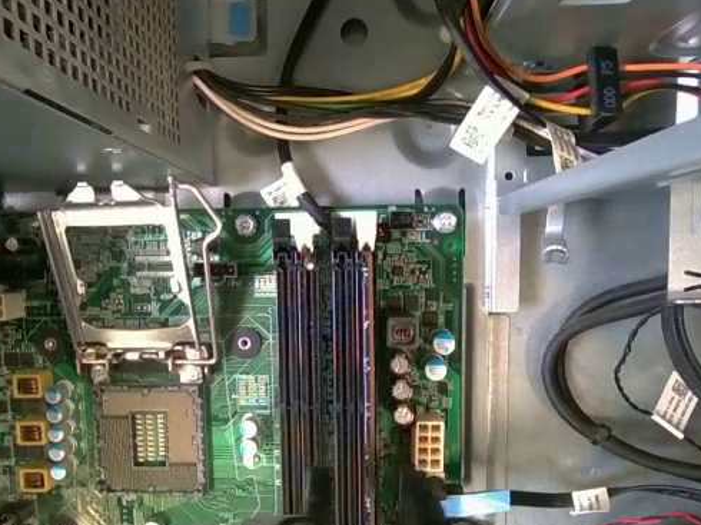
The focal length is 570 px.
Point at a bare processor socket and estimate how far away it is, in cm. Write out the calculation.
Location: (145, 437)
Edges: (150, 389), (152, 492)
Size in the image = sqrt((152 - 150)^2 + (492 - 389)^2) = 103 px
Physical size: about 4.0 cm
Depth = focal length * physical size / size in the image = 570 * 4.0 / 103 = 22.1 cm
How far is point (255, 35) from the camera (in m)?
0.209
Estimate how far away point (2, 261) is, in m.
0.212
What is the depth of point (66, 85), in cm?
10.6
